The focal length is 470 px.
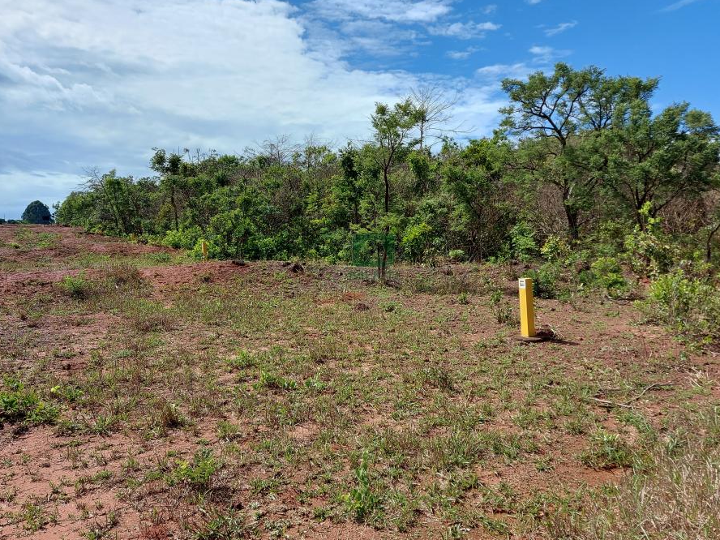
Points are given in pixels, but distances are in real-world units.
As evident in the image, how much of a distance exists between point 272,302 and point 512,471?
23.8 ft

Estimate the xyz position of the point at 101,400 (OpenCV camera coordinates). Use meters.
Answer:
(-2.68, 1.35, 5.01)

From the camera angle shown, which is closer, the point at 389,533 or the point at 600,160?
the point at 389,533

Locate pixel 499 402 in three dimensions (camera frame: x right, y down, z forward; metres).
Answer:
(1.42, 1.34, 4.76)

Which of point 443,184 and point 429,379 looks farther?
point 443,184

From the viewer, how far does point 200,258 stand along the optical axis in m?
16.8

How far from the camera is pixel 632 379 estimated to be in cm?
523

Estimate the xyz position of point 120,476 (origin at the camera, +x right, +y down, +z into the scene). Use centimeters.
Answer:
(-177, 153, 359)

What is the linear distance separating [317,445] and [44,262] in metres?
16.8

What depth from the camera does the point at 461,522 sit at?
2.98 metres

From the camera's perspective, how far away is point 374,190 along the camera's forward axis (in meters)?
17.7

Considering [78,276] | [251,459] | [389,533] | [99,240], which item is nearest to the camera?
[389,533]

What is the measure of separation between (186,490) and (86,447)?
53.5 inches

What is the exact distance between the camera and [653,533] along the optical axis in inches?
95.2

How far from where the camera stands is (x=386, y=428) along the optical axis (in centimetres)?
422

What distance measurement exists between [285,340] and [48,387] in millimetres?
3004

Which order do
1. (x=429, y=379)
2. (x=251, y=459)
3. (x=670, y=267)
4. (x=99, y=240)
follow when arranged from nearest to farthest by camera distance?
(x=251, y=459), (x=429, y=379), (x=670, y=267), (x=99, y=240)

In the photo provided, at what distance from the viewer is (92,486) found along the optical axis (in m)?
3.50

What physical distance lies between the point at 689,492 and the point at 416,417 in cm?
228

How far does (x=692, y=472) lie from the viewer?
2.79 metres

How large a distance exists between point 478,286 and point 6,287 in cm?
1085

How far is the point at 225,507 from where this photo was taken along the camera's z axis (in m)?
3.17

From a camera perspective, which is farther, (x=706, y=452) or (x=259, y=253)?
(x=259, y=253)
